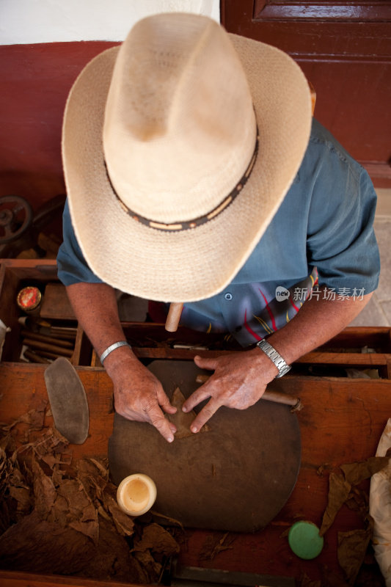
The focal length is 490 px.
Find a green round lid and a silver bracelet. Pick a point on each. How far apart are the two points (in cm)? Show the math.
Green round lid: pixel (305, 540), depth ≈ 73.4 cm
Silver bracelet: pixel (274, 357), depth ≈ 79.6 cm
Difference in the image plane ≈ 26.5 cm
Depth difference = 79.6 - 73.4 = 6.2 cm
Total distance = sqrt(difference in the image plane^2 + depth difference^2) = sqrt(26.5^2 + 6.2^2) = 27.2 cm
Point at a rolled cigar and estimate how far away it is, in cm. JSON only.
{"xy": [268, 395], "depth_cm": 79.2}
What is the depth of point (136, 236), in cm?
56.2
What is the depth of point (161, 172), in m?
0.482
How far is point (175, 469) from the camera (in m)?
0.777
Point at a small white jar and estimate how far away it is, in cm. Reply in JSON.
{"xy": [136, 494], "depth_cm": 75.3}
